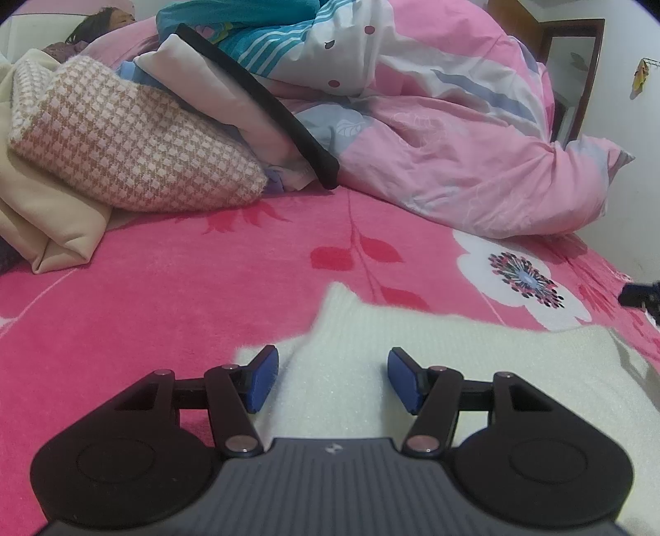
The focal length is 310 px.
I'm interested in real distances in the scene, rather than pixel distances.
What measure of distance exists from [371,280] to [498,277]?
194 millimetres

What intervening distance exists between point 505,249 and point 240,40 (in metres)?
0.66

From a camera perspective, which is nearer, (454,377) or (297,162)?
(454,377)

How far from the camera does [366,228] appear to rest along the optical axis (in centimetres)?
36.3

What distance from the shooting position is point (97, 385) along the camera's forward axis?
12.3cm

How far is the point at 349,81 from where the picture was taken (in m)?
0.51

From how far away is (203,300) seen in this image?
0.20 metres

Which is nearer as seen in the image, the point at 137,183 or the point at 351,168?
the point at 137,183

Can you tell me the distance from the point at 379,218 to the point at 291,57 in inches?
15.18

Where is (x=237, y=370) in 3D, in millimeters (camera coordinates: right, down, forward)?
(-33, 31, 100)

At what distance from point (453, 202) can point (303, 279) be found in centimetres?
30.6

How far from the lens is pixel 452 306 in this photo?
275mm

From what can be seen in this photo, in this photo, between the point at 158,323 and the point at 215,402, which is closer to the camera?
the point at 215,402

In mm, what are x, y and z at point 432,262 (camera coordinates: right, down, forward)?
(116, -23, 339)

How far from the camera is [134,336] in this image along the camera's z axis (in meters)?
0.16

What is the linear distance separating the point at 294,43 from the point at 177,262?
1.655ft

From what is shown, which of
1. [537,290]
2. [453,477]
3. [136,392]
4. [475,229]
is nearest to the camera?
[453,477]

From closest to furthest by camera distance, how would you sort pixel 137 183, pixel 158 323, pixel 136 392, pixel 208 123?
pixel 136 392, pixel 158 323, pixel 137 183, pixel 208 123

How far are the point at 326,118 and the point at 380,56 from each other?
0.18 m

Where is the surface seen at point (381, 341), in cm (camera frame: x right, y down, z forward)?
(3.0, 3.6, 18.3)

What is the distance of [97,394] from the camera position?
0.12m

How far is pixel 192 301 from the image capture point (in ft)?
0.65

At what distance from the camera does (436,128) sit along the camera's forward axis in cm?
48.0
